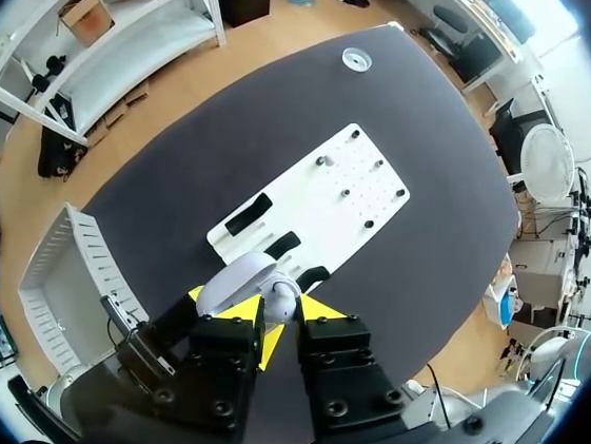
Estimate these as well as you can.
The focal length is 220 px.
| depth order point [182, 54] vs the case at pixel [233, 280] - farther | point [182, 54] |
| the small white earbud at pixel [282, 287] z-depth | 11 cm |
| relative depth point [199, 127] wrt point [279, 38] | -81 cm |
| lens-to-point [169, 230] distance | 30 cm |
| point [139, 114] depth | 100 cm |
